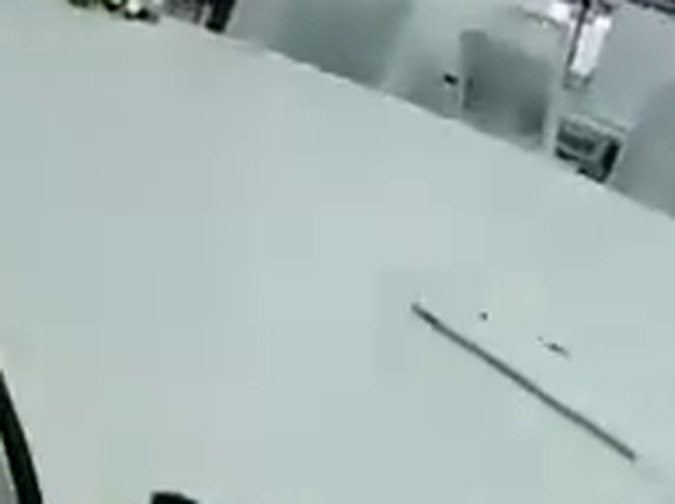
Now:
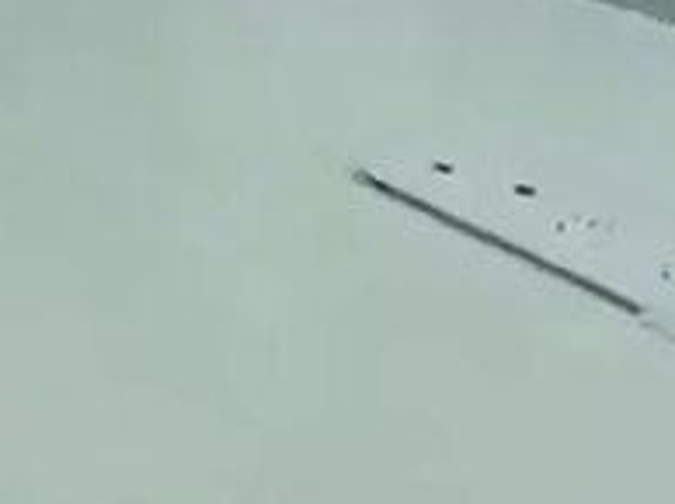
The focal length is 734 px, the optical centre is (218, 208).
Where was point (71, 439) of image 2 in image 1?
[164, 451]
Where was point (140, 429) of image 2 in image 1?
[222, 456]
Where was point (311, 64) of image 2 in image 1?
[384, 210]
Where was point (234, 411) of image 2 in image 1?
[299, 460]
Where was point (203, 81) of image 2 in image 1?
[289, 203]
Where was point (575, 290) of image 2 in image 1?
[585, 433]
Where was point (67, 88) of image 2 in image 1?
[169, 179]
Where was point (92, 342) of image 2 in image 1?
[185, 384]
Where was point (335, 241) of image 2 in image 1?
[392, 355]
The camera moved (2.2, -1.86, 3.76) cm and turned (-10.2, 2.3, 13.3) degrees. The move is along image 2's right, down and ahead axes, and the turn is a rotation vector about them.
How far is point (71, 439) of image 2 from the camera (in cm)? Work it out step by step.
Match in image 1: (164, 451)
Lens distortion: too large to triangulate
Depth by eye ~ 15.5 cm
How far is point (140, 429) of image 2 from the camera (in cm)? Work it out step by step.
Match in image 1: (222, 456)
Lens distortion: too large to triangulate
Depth by eye ~ 15.9 cm
